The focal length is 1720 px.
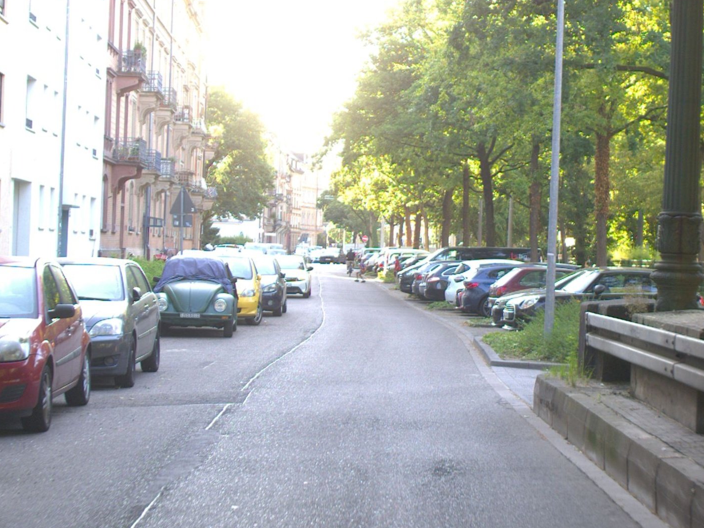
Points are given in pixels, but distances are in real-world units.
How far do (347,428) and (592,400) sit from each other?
2294 millimetres

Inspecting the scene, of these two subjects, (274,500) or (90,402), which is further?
(90,402)

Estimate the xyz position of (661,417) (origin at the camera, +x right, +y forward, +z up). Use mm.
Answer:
(2256, 12551, -1118)

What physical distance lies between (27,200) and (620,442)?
36.6 m

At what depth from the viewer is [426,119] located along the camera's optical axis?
60.6m

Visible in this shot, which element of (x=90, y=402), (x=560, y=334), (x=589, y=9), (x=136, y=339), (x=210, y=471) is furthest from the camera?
(x=589, y=9)

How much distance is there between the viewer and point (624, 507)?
1056cm

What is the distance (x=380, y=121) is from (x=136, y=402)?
152 feet

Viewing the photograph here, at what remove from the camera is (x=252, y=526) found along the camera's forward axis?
9.69 m

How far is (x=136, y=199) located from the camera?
245 ft

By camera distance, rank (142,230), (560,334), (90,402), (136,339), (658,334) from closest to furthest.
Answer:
1. (658,334)
2. (90,402)
3. (136,339)
4. (560,334)
5. (142,230)

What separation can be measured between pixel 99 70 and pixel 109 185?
5.47 meters

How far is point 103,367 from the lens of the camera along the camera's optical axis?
17.1 m

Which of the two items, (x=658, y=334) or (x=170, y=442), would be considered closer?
(x=658, y=334)

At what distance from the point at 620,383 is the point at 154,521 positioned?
6433 millimetres

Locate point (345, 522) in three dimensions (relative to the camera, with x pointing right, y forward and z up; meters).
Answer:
(-0.04, 9.94, -1.49)

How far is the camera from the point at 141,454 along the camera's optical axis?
1326 cm

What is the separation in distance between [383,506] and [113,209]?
55.1m

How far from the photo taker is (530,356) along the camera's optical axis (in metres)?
25.8

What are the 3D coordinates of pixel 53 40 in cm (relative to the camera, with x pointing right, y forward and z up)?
(-858, 4949, 638)

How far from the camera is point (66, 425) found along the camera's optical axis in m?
15.2

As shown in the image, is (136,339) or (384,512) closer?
(384,512)

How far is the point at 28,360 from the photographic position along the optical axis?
46.1 ft
